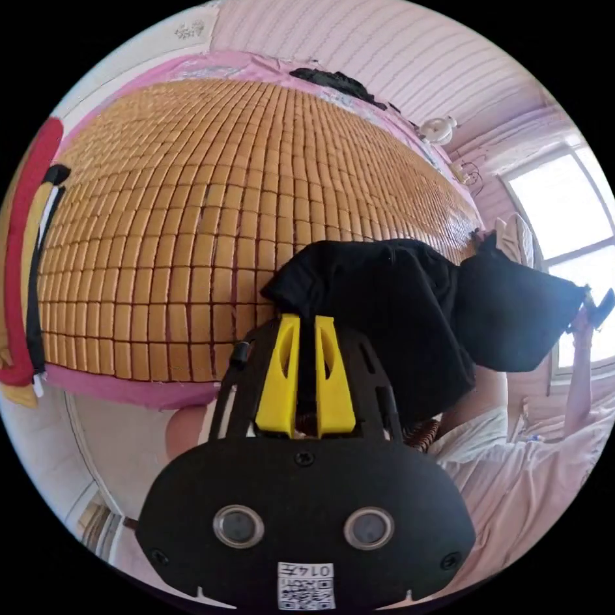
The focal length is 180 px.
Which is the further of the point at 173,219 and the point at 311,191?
the point at 311,191

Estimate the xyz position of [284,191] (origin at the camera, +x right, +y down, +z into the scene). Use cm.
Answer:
(-4.5, -22.0, 30.8)

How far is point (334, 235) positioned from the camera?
1.088 feet

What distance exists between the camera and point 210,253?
23.9 cm

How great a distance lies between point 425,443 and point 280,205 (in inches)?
27.14

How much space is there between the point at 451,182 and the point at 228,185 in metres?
1.61

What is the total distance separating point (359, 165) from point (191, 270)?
0.53 m

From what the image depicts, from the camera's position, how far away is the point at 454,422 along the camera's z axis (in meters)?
0.38

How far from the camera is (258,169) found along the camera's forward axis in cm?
29.9

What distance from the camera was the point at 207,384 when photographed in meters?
0.21

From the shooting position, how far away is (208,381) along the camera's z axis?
8.47 inches

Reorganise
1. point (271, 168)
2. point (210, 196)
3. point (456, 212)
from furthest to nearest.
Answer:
point (456, 212) > point (271, 168) > point (210, 196)

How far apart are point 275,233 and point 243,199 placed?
8.6 centimetres

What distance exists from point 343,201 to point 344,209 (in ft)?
0.07

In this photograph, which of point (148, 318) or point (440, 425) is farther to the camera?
point (440, 425)

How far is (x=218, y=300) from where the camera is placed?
236mm

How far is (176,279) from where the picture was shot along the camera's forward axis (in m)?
0.22

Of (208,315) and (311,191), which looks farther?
(311,191)

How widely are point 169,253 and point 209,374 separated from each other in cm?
18.2

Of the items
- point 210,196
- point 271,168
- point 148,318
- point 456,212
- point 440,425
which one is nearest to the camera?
point 148,318

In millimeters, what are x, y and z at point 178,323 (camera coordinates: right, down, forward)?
(-173, 20, 212)

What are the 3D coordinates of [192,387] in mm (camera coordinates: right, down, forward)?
(-157, 107, 207)

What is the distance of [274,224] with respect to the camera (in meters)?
0.29
